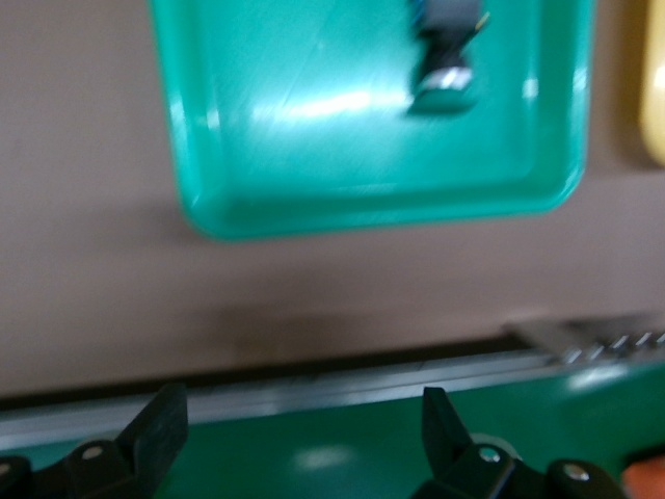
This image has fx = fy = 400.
How far ahead, along the approach direction, is the button @ (447, 63) from the gripper fingers?
A. 352 millimetres B. 177 millimetres C. 89 millimetres
C. 89 millimetres
How far ahead, along the approach direction, is the green tray @ (311, 197) from the gripper fingers?
A. 115 millimetres B. 253 millimetres
A. 115 millimetres
Does the end effector have to travel left to line up with the button @ (447, 63)?
A. No B. Yes
A. No
Does the hand have to go higher or lower in its camera image to point at the green tray @ (311, 197)?
A. down B. up
B. up
